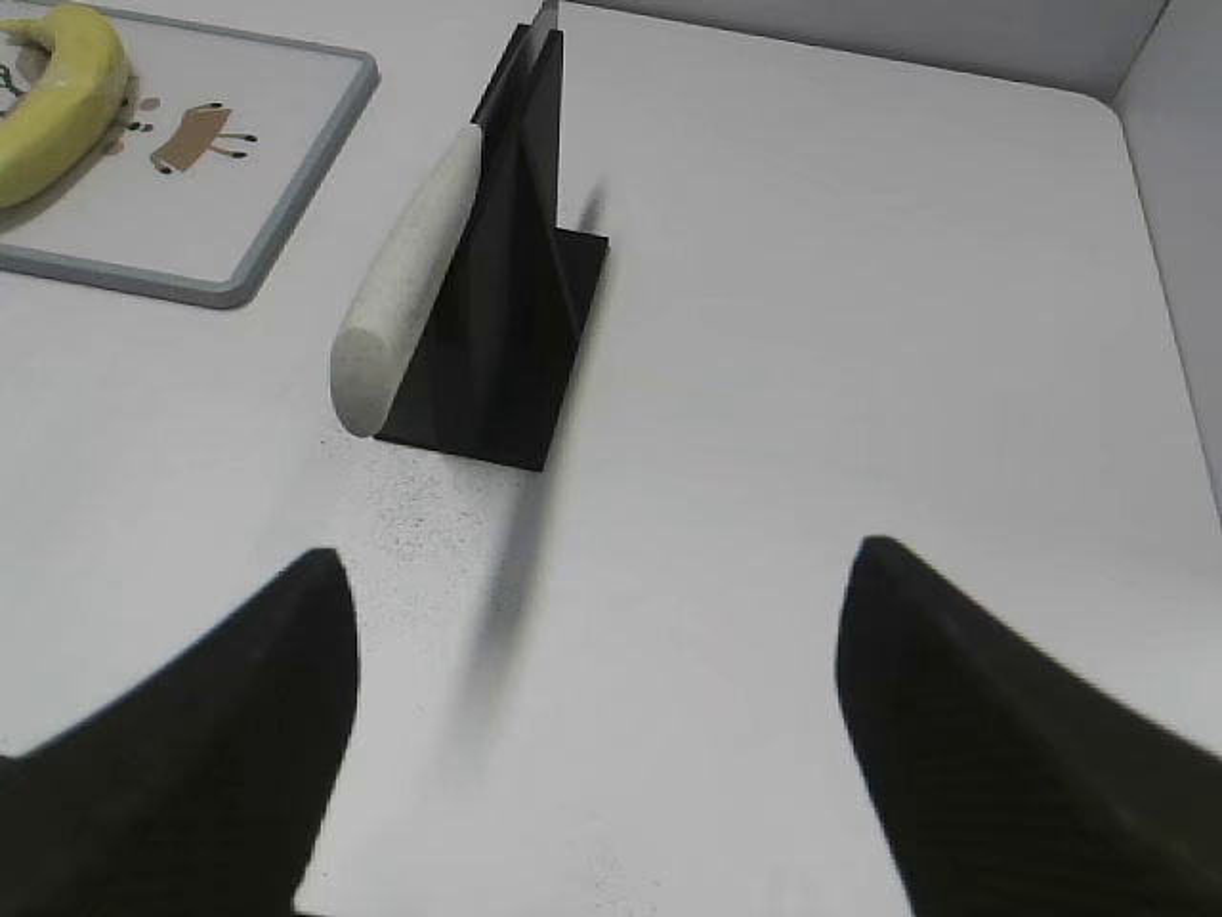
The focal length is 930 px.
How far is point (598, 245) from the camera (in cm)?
49.9
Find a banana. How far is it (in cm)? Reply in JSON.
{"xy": [58, 123], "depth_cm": 48.1}
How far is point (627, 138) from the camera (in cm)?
56.4
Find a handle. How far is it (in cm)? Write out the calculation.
Pixel: (388, 316)
Edges: (373, 262), (438, 289)
Size in the image = sqrt((438 - 373)^2 + (289 - 262)^2) = 70 px
True size ≈ 2.1 cm
Depth = focal length * true size / size in the image = 930 * 2.1 / 70 = 27.9 cm
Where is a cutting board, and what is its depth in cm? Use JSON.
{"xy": [184, 205], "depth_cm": 48.9}
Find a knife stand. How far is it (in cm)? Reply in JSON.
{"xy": [485, 381], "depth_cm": 39.4}
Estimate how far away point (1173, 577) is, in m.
0.407
